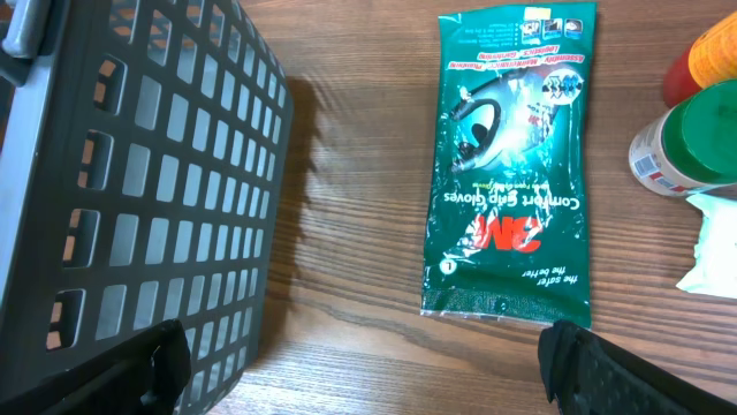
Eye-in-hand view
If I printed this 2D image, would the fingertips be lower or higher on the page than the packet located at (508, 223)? The fingertips are lower in the 2D image.
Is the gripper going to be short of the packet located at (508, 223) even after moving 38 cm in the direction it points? no
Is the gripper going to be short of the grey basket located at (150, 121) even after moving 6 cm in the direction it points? yes
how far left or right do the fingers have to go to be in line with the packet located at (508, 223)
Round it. 12 cm to the right or so.
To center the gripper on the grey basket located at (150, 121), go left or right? Going by the photo, left.
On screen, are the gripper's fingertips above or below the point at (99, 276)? The gripper's fingertips appear below the point at (99, 276) in the picture.
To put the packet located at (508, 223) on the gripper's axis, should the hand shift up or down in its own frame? In the gripper frame, pointing straight at the packet located at (508, 223) requires the gripper to move down.
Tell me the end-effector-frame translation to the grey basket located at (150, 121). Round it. Move the gripper 12 cm to the left, 3 cm up and 13 cm forward.
